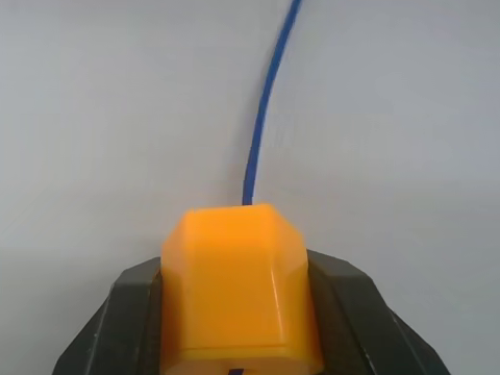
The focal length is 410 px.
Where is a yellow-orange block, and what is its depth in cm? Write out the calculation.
Location: (236, 302)
Endpoints: (163, 301), (309, 293)
Size in the image = √((309 − 163)² + (301 − 293)²) = 146 px
Real size ≈ 2.9 cm
Distance = focal length × real size ÷ size in the image = 410 × 2.9 ÷ 146 = 8.1 cm
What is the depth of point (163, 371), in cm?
8.0
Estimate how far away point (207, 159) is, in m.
0.119
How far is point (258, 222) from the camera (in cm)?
8.3
